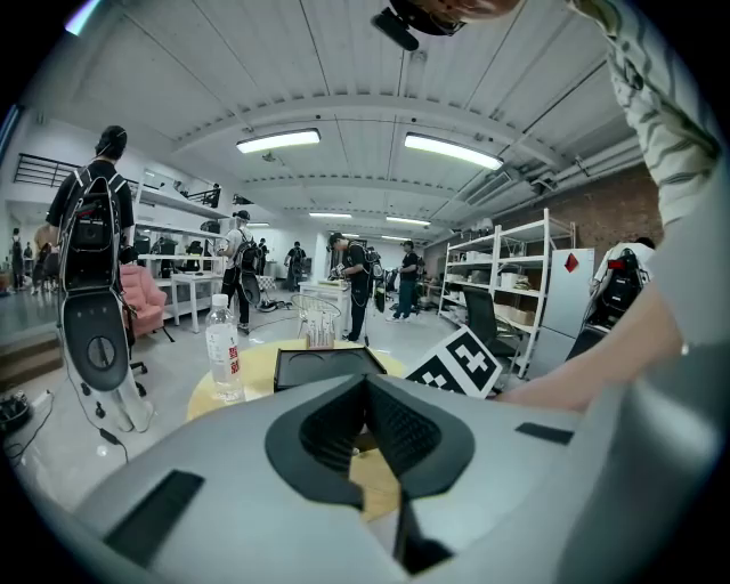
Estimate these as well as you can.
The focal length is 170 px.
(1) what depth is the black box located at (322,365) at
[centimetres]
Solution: roughly 38cm
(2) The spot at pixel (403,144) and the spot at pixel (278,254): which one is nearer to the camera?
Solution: the spot at pixel (403,144)
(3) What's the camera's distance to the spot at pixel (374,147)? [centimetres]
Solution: roughly 214cm
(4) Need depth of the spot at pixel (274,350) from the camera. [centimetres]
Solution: roughly 52cm
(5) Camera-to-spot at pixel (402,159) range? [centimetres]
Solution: roughly 232cm
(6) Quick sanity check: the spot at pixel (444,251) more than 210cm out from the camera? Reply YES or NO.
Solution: YES
